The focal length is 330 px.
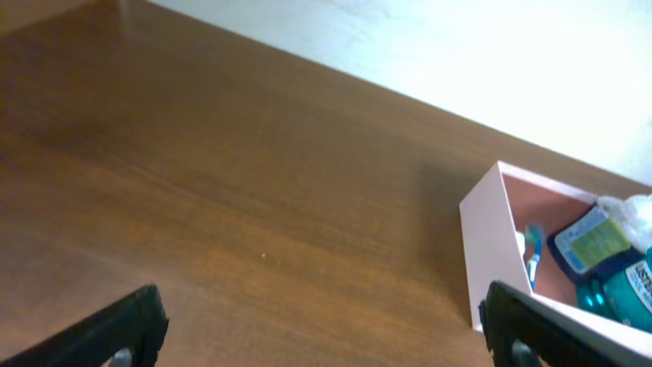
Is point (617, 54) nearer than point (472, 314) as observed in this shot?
No

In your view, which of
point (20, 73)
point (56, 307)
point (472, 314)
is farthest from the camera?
point (20, 73)

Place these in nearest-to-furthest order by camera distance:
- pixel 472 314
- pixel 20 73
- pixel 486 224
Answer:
pixel 472 314
pixel 486 224
pixel 20 73

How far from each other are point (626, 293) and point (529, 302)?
0.424 meters

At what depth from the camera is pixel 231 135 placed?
45.7cm

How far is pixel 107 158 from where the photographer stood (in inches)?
14.83

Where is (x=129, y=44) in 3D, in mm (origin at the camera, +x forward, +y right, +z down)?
(536, -322, -228)

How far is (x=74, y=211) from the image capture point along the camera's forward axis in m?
0.325

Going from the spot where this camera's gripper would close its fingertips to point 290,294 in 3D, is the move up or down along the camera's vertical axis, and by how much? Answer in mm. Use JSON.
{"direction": "down", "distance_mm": 75}

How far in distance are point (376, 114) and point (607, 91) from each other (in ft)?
1.371

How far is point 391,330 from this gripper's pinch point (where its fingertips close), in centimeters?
26.8

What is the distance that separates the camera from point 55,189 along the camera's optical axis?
0.335 m

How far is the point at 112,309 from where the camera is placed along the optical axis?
0.249 ft

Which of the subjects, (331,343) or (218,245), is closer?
(331,343)

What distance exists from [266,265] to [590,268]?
0.404 metres

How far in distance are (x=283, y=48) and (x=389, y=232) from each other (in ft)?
1.506

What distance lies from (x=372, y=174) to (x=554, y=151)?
45.4cm

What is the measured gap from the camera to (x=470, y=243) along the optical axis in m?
0.420

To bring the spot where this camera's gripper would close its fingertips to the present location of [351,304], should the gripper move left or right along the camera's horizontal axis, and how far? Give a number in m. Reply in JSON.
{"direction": "right", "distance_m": 0.026}

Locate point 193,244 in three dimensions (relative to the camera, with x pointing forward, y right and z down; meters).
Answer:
(0.336, -0.136, 0.061)

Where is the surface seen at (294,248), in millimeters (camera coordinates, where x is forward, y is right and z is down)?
(363, -35, 70)

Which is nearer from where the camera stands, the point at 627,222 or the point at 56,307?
the point at 56,307

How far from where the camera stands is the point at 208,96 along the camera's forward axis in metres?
0.500

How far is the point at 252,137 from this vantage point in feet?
1.523

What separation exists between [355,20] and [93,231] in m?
0.532

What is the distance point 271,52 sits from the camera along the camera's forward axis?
25.12 inches

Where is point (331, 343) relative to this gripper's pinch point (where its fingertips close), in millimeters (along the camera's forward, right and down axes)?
(211, 5, 114)
